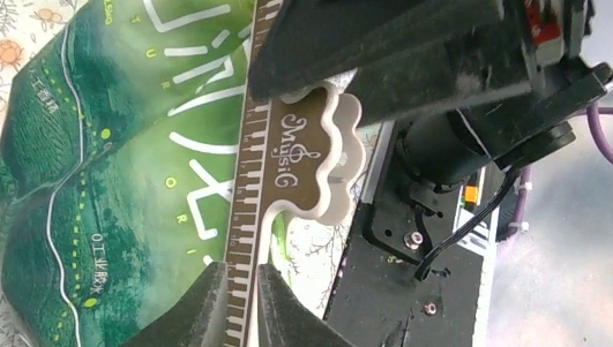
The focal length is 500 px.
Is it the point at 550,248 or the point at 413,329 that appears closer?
the point at 413,329

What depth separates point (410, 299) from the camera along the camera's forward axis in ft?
1.24

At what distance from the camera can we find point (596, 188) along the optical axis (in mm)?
537

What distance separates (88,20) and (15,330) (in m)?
0.18

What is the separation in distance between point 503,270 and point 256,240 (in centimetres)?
33.6

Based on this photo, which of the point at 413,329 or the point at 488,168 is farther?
the point at 488,168

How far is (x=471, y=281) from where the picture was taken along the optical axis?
1.347ft

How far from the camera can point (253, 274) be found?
0.15m

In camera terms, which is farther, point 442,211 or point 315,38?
point 442,211

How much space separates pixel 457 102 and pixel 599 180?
1.361 ft

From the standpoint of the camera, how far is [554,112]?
317 mm

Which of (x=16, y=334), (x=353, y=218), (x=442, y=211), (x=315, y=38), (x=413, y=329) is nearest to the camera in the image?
(x=315, y=38)

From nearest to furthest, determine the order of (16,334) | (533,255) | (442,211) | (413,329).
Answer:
(16,334) → (413,329) → (442,211) → (533,255)

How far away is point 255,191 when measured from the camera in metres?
0.16

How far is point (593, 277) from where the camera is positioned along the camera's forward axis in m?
0.48

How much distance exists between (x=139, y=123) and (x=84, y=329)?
0.08 m

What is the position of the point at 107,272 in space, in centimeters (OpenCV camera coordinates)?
(-7.4, 3.7, 17.7)

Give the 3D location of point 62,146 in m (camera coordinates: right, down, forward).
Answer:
(-0.105, -0.012, 0.205)

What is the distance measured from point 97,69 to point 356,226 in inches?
9.62

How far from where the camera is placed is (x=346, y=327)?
0.35m

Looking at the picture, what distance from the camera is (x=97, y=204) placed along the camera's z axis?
0.18m

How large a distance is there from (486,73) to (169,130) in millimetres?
122

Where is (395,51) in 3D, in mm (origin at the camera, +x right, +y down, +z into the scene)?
(24, -33, 142)
